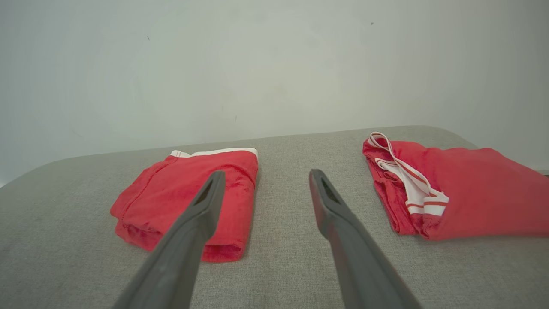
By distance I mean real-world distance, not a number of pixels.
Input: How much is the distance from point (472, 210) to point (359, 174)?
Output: About 0.132 metres apart.
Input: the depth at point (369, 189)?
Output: I'd estimate 0.278 metres.
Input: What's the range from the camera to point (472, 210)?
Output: 0.198 metres or so.
